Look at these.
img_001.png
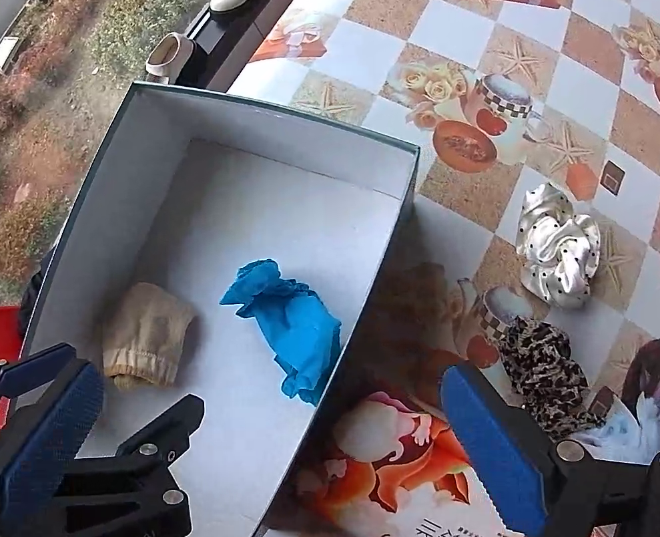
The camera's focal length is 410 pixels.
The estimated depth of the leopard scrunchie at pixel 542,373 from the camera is 22.4 cm.
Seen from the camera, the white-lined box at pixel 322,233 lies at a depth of 31.1 cm.
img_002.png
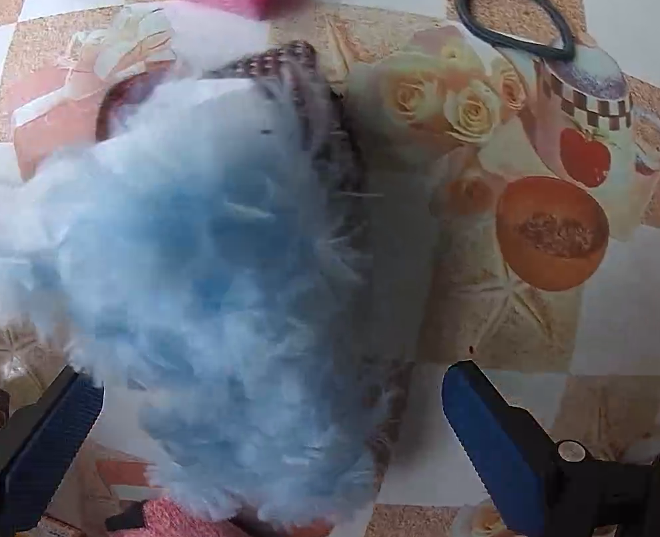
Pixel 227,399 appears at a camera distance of 10.0 cm.
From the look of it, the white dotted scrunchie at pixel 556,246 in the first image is 23.5 cm from the camera.
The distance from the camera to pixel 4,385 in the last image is 14.5 cm.
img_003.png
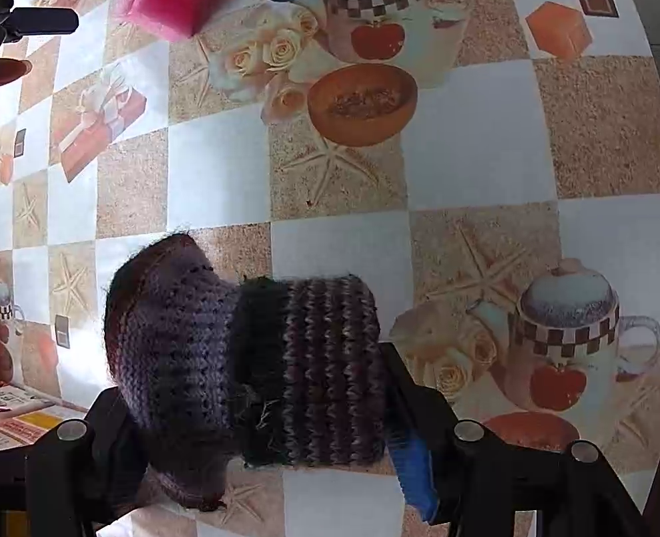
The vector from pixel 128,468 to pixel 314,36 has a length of 19.9 cm.
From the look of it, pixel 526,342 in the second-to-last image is 14.1 cm from the camera.
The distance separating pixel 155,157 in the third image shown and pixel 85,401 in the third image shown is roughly 18.7 cm.
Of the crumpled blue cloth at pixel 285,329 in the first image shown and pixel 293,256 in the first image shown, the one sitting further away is pixel 293,256 in the first image shown.
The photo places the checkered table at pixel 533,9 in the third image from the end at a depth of 30.5 cm.
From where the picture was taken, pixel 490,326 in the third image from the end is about 28.5 cm away.
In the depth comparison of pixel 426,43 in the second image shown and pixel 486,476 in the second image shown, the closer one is pixel 486,476 in the second image shown.
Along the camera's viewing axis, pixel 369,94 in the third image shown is 17.8 cm out.
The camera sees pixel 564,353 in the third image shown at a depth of 15.5 cm.
